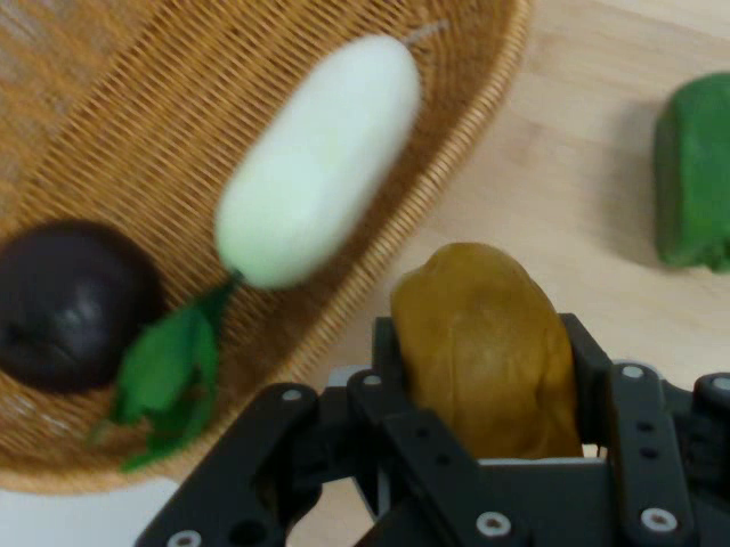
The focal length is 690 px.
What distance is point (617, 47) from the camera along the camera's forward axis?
350 mm

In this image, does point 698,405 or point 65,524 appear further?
point 65,524

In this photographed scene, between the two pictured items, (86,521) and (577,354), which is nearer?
(577,354)

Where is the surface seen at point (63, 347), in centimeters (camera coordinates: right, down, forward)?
(-12.3, 3.0, 28.4)

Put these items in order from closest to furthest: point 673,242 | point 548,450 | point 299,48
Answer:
point 548,450
point 673,242
point 299,48

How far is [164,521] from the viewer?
10.3 cm

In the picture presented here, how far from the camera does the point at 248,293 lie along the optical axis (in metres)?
0.34

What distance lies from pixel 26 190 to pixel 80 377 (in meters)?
0.14

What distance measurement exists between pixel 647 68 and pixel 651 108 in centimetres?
2.1

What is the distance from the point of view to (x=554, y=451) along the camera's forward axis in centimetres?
14.7

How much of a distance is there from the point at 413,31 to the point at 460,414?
0.27 meters

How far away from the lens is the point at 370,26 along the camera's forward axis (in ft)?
1.21

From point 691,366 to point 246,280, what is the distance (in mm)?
202

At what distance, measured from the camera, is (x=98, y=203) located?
1.214 ft

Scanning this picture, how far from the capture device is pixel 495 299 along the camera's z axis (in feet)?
0.55

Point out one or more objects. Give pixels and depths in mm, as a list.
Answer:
- dark purple round vegetable (70,303): 285 mm

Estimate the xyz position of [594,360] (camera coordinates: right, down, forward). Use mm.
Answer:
(51, 20, 156)

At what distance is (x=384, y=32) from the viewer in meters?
0.37
